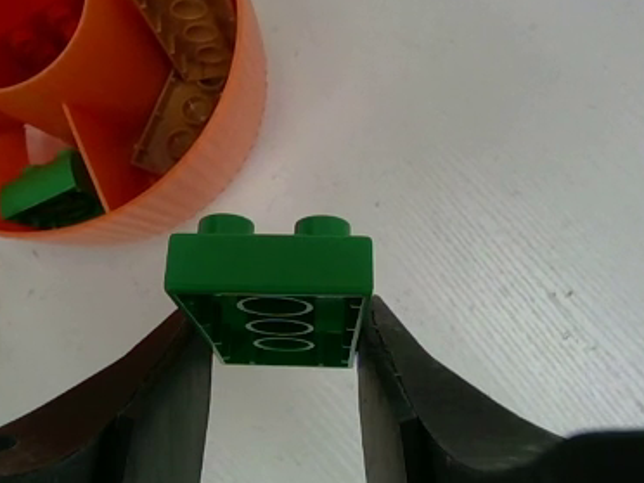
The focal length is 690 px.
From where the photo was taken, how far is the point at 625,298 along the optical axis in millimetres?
306

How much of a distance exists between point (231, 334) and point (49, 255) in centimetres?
21.5

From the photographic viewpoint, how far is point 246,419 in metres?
0.314

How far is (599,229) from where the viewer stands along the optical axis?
309 mm

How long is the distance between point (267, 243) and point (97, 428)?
0.130 feet

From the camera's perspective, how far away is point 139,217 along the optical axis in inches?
9.56

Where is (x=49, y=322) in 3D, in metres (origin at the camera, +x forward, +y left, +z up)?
(0.324, 0.130, -0.039)

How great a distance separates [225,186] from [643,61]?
0.651 ft

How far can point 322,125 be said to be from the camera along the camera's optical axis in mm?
321

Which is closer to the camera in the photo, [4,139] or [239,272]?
[239,272]

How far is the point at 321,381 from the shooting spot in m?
0.313

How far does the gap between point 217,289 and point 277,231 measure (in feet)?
0.700

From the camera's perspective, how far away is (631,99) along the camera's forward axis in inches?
12.26

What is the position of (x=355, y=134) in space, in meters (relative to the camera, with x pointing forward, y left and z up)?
(0.320, -0.016, 0.050)

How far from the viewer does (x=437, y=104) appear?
318mm

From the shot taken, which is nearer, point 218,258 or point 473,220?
point 218,258

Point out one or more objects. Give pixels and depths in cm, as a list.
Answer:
- dark green brick (269,291): 10.6 cm

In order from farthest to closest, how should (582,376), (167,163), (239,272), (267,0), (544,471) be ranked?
1. (267,0)
2. (582,376)
3. (167,163)
4. (239,272)
5. (544,471)
